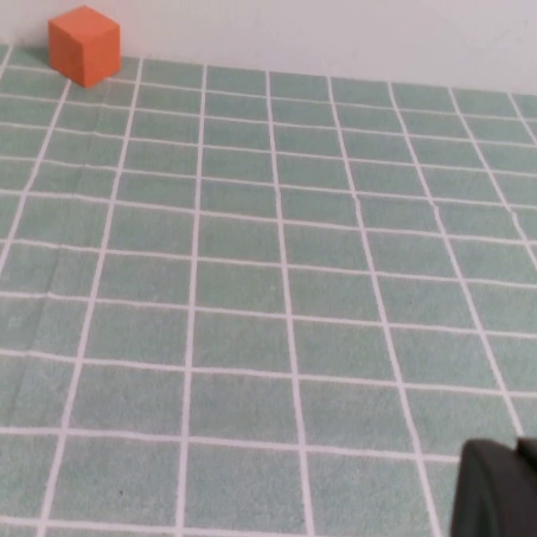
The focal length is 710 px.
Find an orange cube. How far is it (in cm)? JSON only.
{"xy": [84, 44], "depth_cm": 51.4}
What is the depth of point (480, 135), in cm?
55.1
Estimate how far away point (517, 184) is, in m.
0.503
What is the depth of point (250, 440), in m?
0.308
